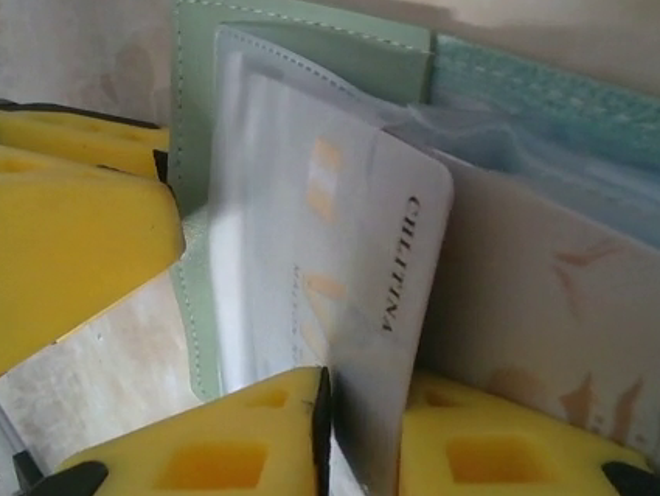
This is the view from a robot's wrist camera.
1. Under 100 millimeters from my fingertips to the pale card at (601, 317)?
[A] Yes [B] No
[A]
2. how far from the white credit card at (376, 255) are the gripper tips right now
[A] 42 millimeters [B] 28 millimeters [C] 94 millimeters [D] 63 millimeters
[B]
